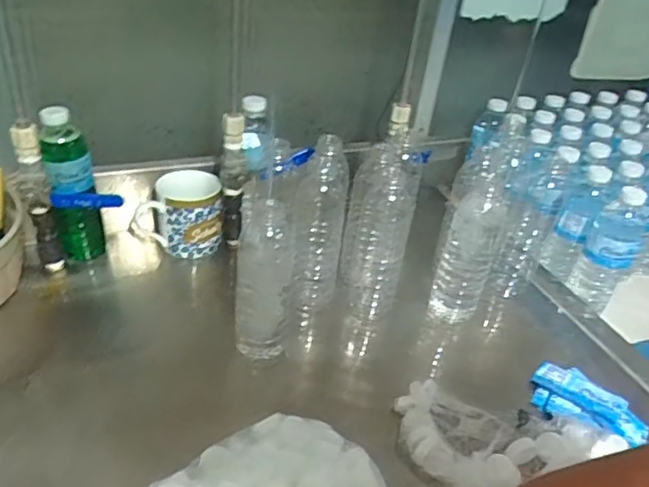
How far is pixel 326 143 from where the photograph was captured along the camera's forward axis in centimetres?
71.2

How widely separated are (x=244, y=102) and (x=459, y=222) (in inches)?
12.87

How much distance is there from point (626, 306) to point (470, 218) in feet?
1.314

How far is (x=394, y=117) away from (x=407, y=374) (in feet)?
1.222

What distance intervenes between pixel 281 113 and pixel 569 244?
48.8 cm

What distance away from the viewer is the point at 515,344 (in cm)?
74.3

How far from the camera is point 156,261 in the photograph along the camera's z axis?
2.852ft

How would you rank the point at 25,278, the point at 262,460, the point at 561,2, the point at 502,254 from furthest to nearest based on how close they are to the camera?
1. the point at 561,2
2. the point at 502,254
3. the point at 25,278
4. the point at 262,460

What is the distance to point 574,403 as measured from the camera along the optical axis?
65.0 centimetres

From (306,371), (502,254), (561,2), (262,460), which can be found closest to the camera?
(262,460)

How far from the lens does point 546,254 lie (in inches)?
33.45

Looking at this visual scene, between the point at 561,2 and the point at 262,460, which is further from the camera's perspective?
the point at 561,2

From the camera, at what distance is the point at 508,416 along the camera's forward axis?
64.1 cm

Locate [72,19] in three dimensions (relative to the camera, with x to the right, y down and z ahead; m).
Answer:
(-0.479, -0.427, 1.068)

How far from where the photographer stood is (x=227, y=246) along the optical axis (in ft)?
2.773

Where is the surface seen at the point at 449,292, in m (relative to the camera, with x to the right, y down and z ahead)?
(0.160, 0.063, 0.724)

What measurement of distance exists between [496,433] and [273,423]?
0.251m

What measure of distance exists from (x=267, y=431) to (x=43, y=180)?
412 millimetres

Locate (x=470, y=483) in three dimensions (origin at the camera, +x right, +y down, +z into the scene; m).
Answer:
(0.142, 0.233, 0.547)

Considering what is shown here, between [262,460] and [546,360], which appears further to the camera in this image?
[546,360]

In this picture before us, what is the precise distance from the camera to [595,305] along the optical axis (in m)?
0.823

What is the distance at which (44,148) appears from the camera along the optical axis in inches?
27.23
